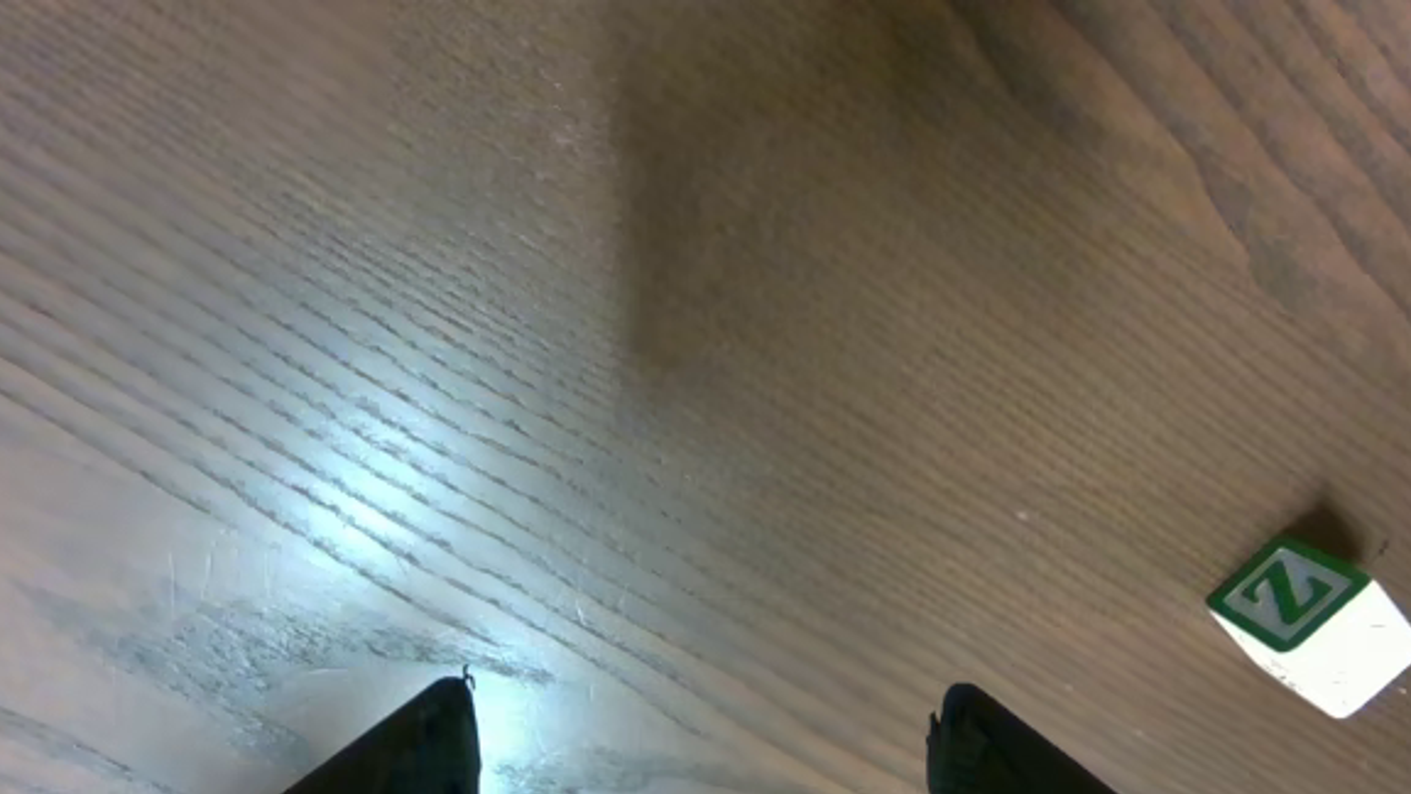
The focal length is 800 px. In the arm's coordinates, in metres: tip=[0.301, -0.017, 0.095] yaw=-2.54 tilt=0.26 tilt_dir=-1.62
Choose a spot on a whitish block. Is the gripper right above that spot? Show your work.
Whitish block: pixel (1306, 613)
Where the gripper would land: (634, 473)
Gap right in the picture ≈ 0.174 m
Gap up in the picture ≈ -0.037 m
Picture right, in the arm's axes = (cos(yaw), sin(yaw)) = (cos(-2.54), sin(-2.54)) = (-0.824, -0.566)
Picture up, in the arm's axes = (-sin(yaw), cos(yaw)) = (0.566, -0.824)
Move = gap right · picture right + gap up · picture up = 0.174 · (-0.824, -0.566) + (-0.037) · (0.566, -0.824) = (-0.164, -0.068) m
New position = tip + move = (0.301, -0.017) + (-0.164, -0.068) = (0.137, -0.085) m
Distance to move = √((-0.164)² + (-0.068)²) = 0.178 m
Lined up (within 0.02 m)? 0.178 ≥ 0.02, so no
